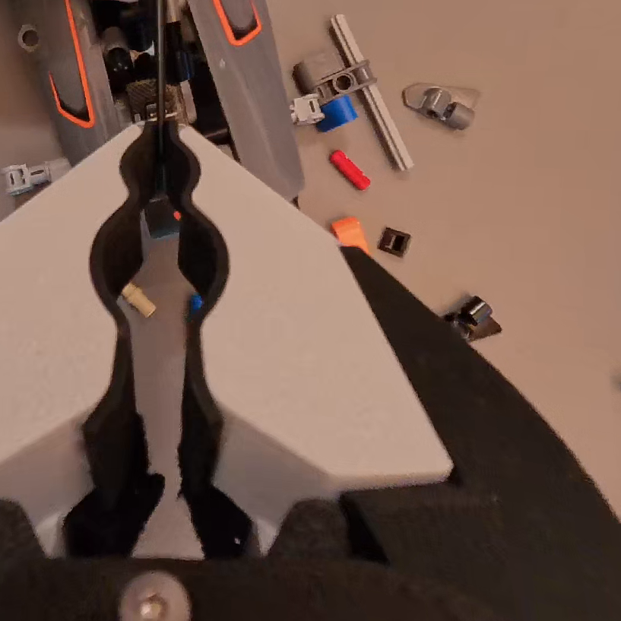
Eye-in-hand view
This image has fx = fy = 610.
Input: Not the pixel distance, the real one: how far is the spot at x=514, y=269 from the grey axle seen at x=372, y=89?
Output: 0.076 metres
Input: Okay, the sub-assembly seen at x=238, y=58 versus the grey axle seen at x=372, y=89: which one's closer to the camera?
Output: The sub-assembly
Input: Quick one: depth of the spot at x=514, y=269?
Output: 0.225 metres
Input: Quick one: depth of the spot at x=152, y=355?
Output: 0.201 metres
Input: how far is the sub-assembly seen at x=238, y=58 from the spot at x=432, y=239 in real life
Output: 0.099 metres
Input: Measured from the camera, is the spot at x=432, y=239 farther than the spot at x=331, y=313?
Output: Yes
Input: From the camera, how far is the spot at x=540, y=43?
Output: 0.216 metres
